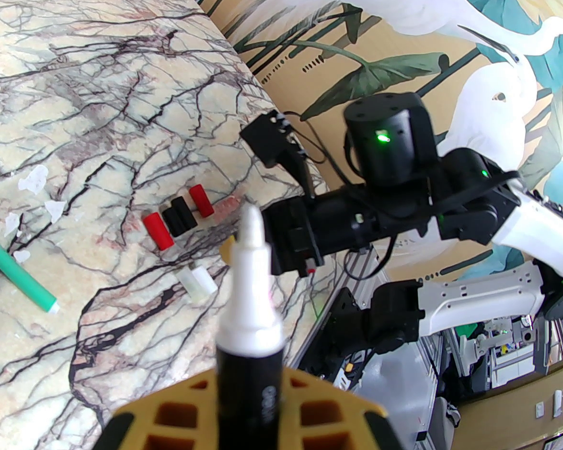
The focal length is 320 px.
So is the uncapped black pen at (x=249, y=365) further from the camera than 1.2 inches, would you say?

Yes

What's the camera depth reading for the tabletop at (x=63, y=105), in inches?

10.5

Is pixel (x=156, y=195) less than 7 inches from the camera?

No

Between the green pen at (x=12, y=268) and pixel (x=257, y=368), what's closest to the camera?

pixel (x=257, y=368)

